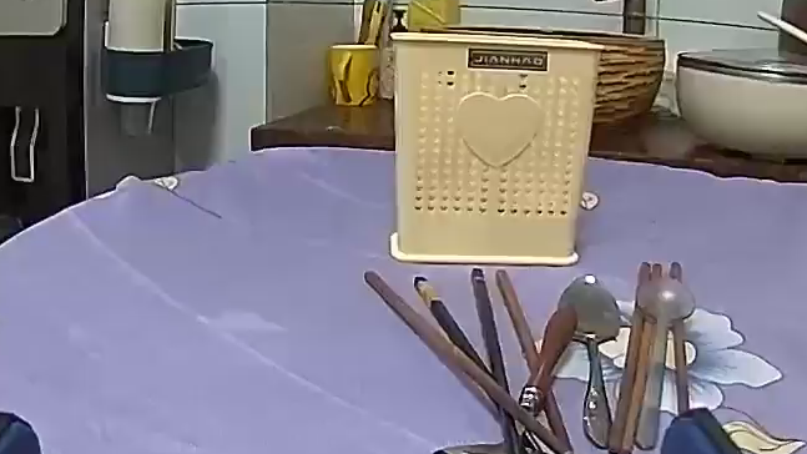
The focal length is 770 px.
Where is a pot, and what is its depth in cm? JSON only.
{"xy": [767, 105], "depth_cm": 86.9}
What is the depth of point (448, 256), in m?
0.530
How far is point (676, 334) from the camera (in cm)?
39.6
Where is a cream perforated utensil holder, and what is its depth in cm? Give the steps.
Pixel: (489, 111)
Endpoints: (397, 145), (588, 149)
Apparent size = sqrt((588 - 397)^2 + (149 - 145)^2) = 191 px
True size ≈ 13.1 cm
Depth = focal length * true size / apparent size = 770 * 13.1 / 191 = 52.8 cm
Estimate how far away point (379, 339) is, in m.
0.406
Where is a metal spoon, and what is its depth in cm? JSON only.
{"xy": [594, 308], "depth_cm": 40.9}
